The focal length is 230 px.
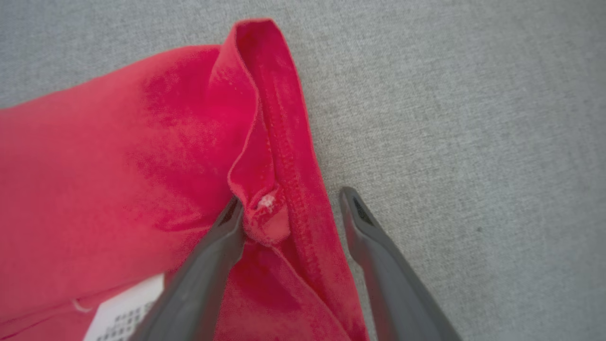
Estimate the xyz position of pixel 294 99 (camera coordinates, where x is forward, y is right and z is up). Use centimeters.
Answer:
(10.4, -0.4, 4.0)

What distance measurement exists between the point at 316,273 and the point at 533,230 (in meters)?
0.100

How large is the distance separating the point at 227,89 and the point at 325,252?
79 millimetres

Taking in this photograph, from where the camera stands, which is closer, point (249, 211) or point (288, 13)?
point (249, 211)

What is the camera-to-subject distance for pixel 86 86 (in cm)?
10.0

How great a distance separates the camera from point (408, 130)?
10.5 cm

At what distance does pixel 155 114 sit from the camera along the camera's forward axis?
3.79 inches

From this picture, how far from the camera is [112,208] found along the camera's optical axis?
0.093 meters

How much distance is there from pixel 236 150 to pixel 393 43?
0.089m

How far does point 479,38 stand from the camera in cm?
11.0

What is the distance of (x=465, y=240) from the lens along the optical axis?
0.101 meters

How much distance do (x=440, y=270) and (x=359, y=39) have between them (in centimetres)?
11.2

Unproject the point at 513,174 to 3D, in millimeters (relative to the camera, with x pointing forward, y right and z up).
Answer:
(103, 95, 6)

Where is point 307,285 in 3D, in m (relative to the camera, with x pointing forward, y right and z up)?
(0.096, 0.002, -0.040)

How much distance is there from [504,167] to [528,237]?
0.109ft

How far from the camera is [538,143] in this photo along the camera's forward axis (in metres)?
0.104

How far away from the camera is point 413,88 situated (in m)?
0.106

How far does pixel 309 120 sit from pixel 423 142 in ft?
0.170

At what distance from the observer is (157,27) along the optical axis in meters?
0.112
